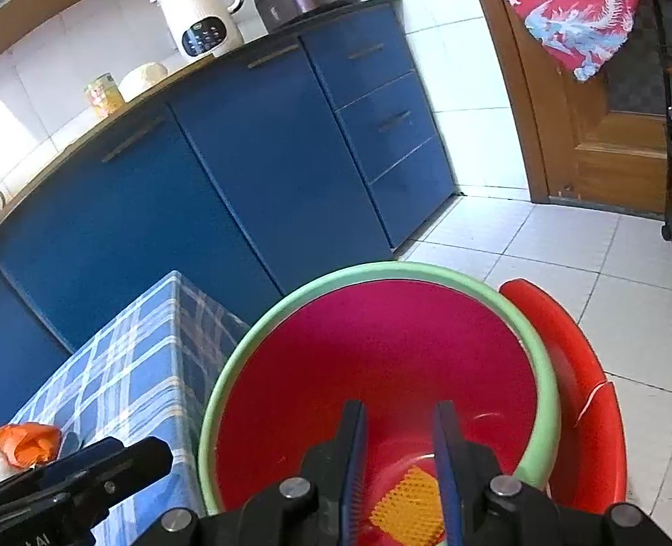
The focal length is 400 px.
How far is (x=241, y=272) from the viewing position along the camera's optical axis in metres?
0.909

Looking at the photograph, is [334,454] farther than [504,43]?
No

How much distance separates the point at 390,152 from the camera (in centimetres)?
114.4

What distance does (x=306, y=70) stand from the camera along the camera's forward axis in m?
0.907

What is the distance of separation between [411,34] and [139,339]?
1.165 metres

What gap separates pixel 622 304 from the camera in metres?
0.737

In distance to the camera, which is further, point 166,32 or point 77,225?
point 166,32

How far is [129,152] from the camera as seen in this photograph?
0.690 metres

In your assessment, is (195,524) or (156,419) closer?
(195,524)

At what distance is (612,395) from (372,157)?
1.007 meters

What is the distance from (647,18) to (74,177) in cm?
125.6

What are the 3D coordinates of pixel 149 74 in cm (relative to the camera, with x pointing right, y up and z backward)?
(-52.2, 54.1, -88.5)

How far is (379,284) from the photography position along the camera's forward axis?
318 millimetres

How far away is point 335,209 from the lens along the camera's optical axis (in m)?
1.054

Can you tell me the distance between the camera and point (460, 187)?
4.536 feet

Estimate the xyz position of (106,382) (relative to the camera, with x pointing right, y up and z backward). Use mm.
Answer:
(-251, -108, -358)

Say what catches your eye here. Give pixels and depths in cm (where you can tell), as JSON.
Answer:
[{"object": "white kettle", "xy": [200, 13], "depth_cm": 79.9}, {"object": "net", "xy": [411, 508]}, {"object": "wooden door", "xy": [601, 131], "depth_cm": 86.0}, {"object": "red chair", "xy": [588, 393], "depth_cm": 19.9}]

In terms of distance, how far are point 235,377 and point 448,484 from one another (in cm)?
24.5
